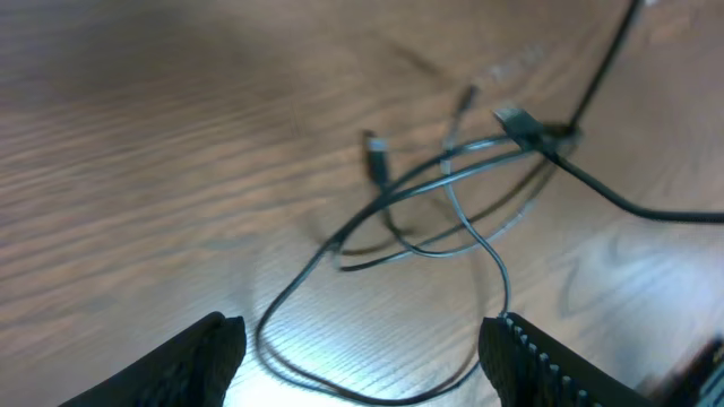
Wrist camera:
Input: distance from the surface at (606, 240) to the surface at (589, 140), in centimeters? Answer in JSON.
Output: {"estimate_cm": 11.5}
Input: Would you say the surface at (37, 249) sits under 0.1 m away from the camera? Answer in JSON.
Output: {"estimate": false}
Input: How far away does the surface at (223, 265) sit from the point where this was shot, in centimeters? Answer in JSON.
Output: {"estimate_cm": 26.9}
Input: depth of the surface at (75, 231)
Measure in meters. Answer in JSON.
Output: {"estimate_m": 0.237}
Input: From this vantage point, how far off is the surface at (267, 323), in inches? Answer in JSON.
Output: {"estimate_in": 10.9}
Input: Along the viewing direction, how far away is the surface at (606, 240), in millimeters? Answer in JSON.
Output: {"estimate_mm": 415}
